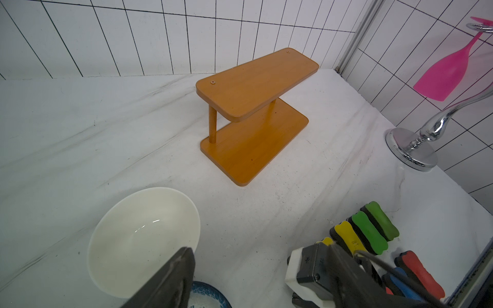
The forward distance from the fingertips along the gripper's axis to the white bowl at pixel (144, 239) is one hundred thirteen millimetres.
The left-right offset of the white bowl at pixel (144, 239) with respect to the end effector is one hundred sixty-five millimetres left.
